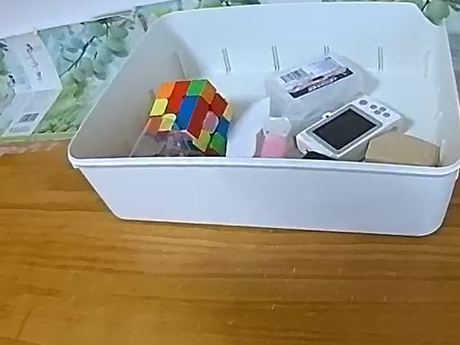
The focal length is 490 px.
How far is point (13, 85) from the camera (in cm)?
60.6
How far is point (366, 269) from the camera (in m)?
0.369
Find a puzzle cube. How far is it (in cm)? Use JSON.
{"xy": [188, 117], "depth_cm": 40.4}
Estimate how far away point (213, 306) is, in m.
0.364
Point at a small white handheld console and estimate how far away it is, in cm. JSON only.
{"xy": [345, 132], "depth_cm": 42.6}
